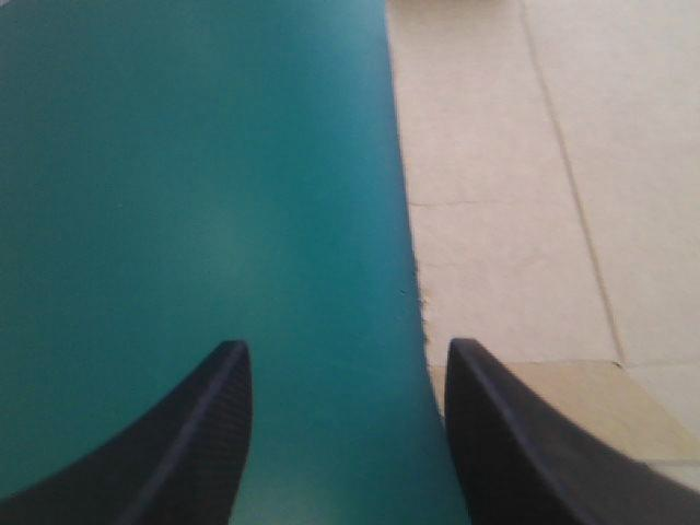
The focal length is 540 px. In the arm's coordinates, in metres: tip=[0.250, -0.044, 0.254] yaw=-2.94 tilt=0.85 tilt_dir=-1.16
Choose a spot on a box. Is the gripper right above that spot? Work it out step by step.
Box: pixel (514, 164)
Going straight down, the gripper lands at: (432, 450)
Offset right in the picture ≈ 0.065 m
Offset up in the picture ≈ 0.160 m
Picture right, in the arm's axes = (cos(yaw), sin(yaw)) = (cos(-2.94), sin(-2.94)) = (-0.980, -0.200)
Picture up, in the arm's axes = (-sin(yaw), cos(yaw)) = (0.200, -0.980)
Move = offset right · picture right + offset up · picture up = 0.065 · (-0.980, -0.200) + 0.160 · (0.200, -0.980) = (-0.032, -0.170) m
Target = tip + move = (0.250, -0.044) + (-0.032, -0.170) = (0.218, -0.214) m
Distance to move = √((-0.032)² + (-0.170)²) = 0.173 m
Lined up (within 0.02 m)? 0.173 ≥ 0.02, so no
